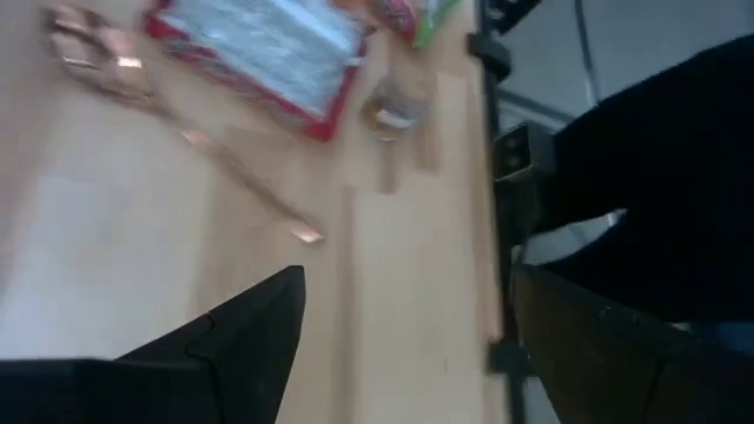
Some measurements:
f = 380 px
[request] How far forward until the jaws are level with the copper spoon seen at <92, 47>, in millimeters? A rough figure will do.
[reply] About 144 mm, forward only.
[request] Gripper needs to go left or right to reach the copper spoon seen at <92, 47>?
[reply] Left, as far as I can tell.
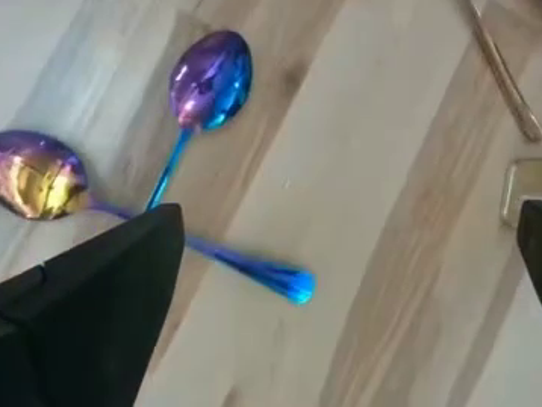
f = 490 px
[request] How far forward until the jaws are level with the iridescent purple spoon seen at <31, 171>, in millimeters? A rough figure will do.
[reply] About 133 mm, forward only.
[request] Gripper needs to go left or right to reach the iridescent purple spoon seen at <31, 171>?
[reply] Left, as far as I can tell.
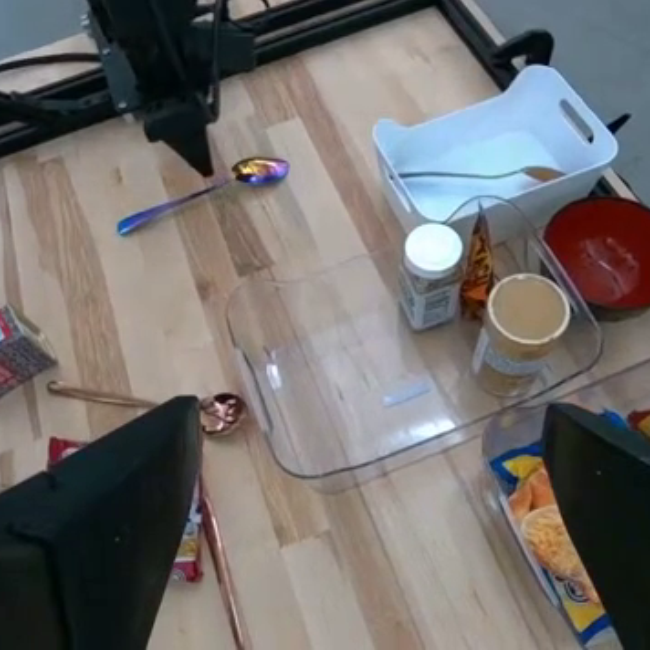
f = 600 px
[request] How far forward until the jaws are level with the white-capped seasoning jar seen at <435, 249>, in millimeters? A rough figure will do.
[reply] About 363 mm, forward only.
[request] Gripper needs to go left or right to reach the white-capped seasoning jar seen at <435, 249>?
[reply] Right, as far as I can tell.
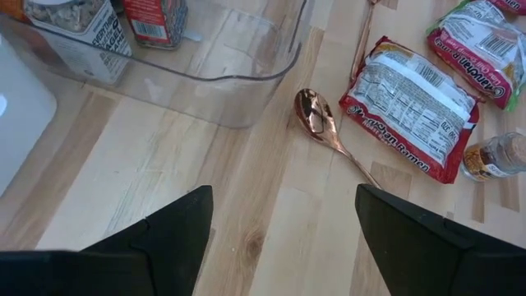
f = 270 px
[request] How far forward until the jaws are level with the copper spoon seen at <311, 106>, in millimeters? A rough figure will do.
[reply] About 167 mm, forward only.
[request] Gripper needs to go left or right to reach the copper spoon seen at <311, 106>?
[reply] Right, as far as I can tell.
